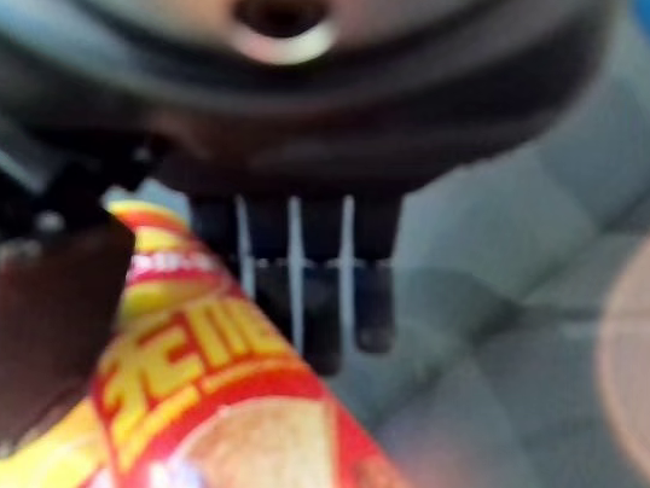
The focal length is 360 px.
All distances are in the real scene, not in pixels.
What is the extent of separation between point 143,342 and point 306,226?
5.1 centimetres

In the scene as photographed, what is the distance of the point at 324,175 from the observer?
0.241 feet

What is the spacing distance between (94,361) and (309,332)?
5.8 centimetres

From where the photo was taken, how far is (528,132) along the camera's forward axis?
64 millimetres

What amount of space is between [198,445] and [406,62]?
72 mm

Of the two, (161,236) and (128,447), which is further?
(161,236)

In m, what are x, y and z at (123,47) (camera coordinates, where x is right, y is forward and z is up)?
(-0.026, 0.048, 0.025)

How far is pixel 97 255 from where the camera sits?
0.061m

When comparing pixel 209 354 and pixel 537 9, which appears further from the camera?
pixel 209 354

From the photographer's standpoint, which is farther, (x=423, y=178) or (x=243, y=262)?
(x=243, y=262)

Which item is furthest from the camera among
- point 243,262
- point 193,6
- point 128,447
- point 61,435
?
point 243,262

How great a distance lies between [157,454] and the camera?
0.065 m

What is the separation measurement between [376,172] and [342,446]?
55 mm

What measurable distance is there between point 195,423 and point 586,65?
8.9cm

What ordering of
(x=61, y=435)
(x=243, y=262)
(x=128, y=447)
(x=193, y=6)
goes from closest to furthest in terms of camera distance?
(x=193, y=6)
(x=128, y=447)
(x=61, y=435)
(x=243, y=262)

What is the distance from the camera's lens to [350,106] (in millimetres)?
55

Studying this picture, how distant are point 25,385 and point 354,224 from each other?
8.3 cm

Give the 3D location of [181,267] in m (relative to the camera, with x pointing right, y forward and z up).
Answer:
(-0.038, 0.096, -0.006)

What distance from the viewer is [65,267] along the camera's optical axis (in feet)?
0.193

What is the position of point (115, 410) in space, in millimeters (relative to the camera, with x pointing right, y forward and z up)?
(-44, 74, -35)

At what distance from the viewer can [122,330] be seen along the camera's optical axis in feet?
0.269

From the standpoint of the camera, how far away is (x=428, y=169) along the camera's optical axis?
0.072 metres

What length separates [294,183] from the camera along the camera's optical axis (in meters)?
0.078
